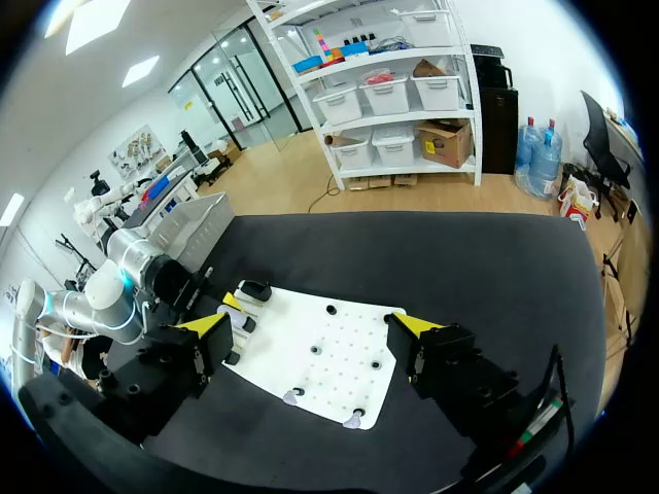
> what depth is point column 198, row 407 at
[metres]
That's 0.24 m.
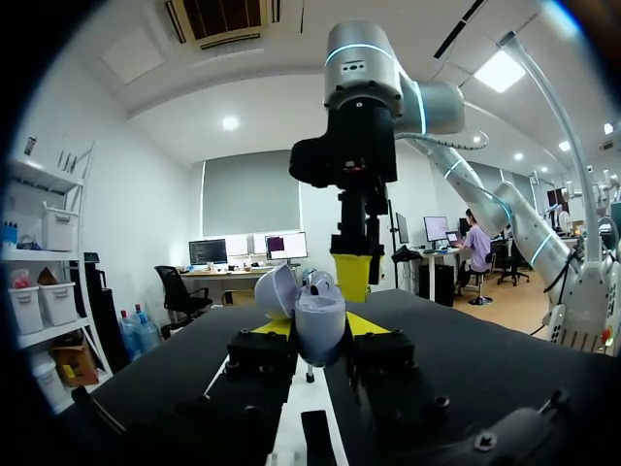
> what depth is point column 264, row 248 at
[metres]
That's 2.81 m.
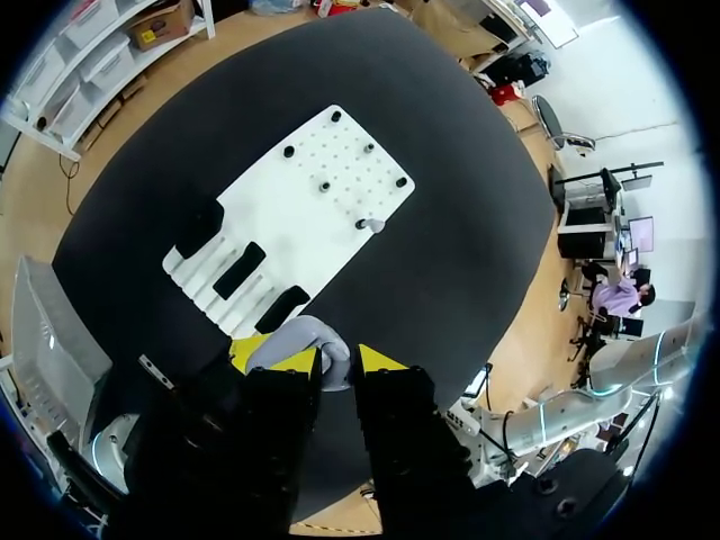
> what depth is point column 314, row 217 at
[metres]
That's 0.26 m.
